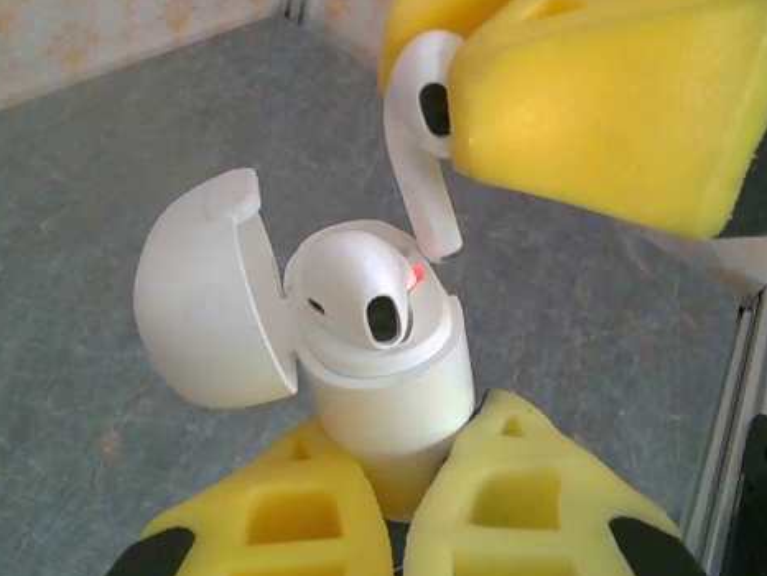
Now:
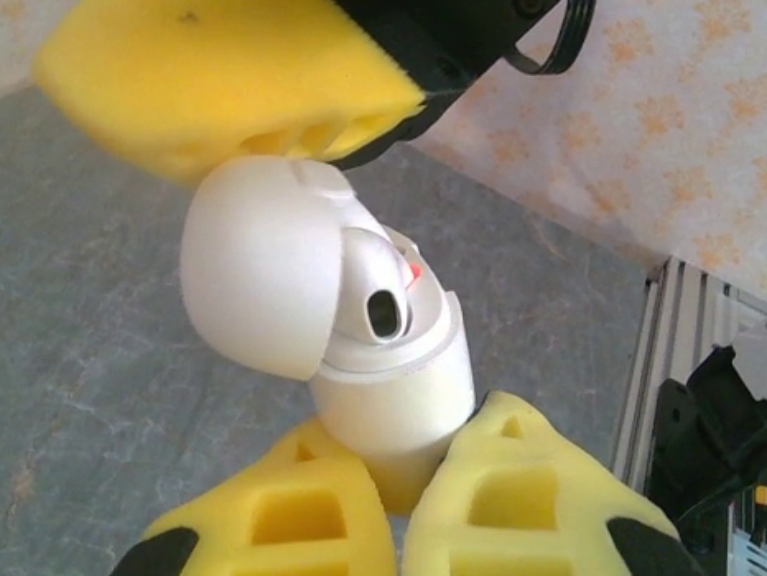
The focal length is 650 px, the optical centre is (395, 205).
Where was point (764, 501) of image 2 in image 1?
out of view
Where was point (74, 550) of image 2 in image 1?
[154, 516]
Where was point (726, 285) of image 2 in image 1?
out of view
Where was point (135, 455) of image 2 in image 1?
[216, 429]
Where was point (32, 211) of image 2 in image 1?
[131, 182]
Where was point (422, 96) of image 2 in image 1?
moved
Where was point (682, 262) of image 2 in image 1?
out of view
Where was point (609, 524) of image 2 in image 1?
on the gripper
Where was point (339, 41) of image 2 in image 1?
moved
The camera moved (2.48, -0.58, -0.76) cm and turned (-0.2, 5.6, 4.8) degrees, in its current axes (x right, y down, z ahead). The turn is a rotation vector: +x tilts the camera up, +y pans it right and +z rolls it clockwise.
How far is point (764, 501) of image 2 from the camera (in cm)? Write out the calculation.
Match in image 1: out of view, so can't triangulate
Estimated depth: about 56.6 cm
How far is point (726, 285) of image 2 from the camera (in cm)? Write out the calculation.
Match in image 1: out of view, so can't triangulate
Estimated depth: about 80.1 cm
